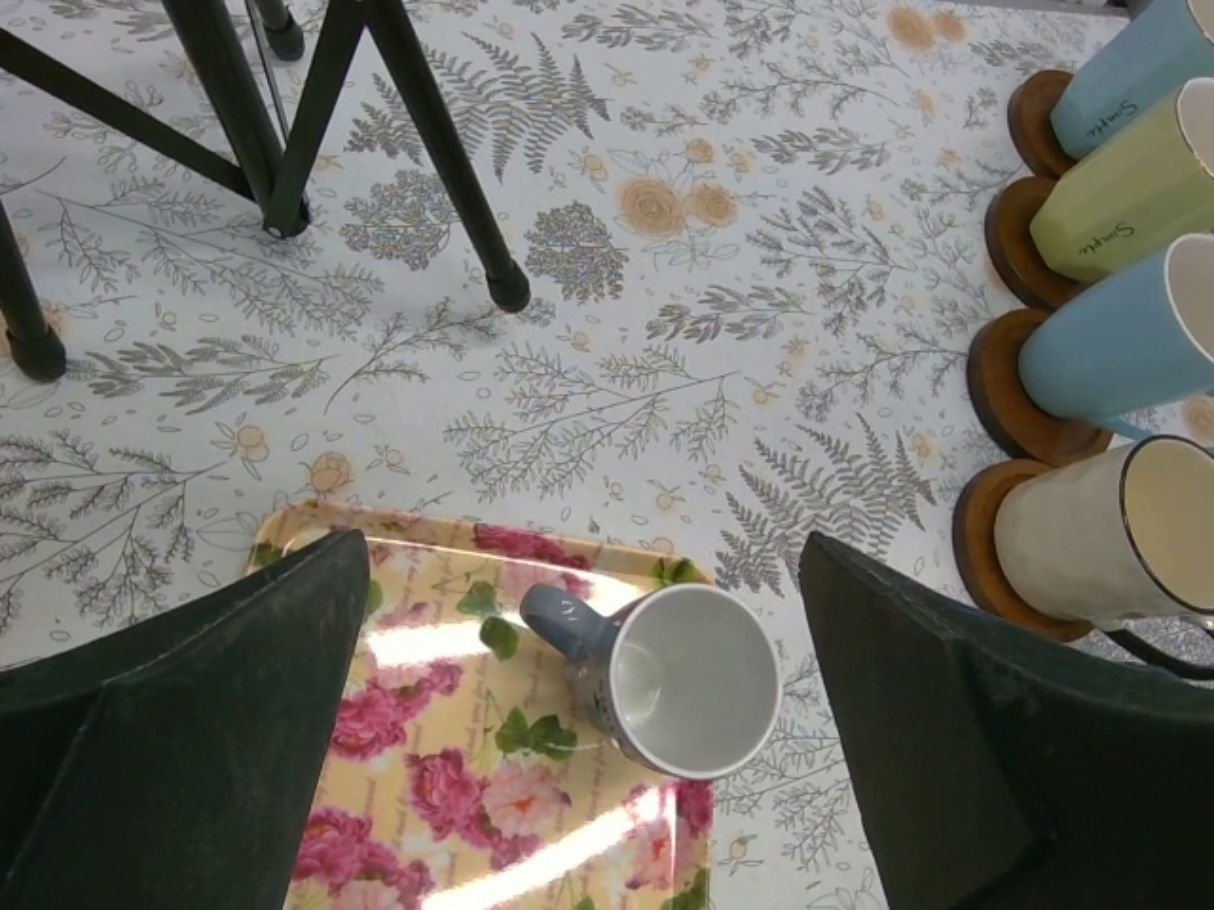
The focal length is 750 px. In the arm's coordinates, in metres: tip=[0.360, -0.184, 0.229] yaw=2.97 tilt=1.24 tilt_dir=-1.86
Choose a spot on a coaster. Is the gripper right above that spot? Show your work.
Coaster: at (989, 586)
Spot straight below the gripper: (447, 647)
Gap right in the image ≈ 0.296 m
Gap up in the image ≈ 0.041 m
Image right, in the arm's axes = (cos(yaw), sin(yaw)) = (cos(2.97), sin(2.97)) = (-0.985, 0.171)
Image up, in the arm's axes = (-sin(yaw), cos(yaw)) = (-0.171, -0.985)
Move = gap right · image right + gap up · image up = 0.296 · (-0.985, 0.171) + 0.041 · (-0.171, -0.985) = (-0.299, 0.010) m
New position = tip + move = (0.360, -0.184) + (-0.299, 0.010) = (0.061, -0.174) m
Length of the move = √((-0.299)² + 0.010²) = 0.299 m
Lined up (within 0.02 m)? 0.299 ≥ 0.02, so no
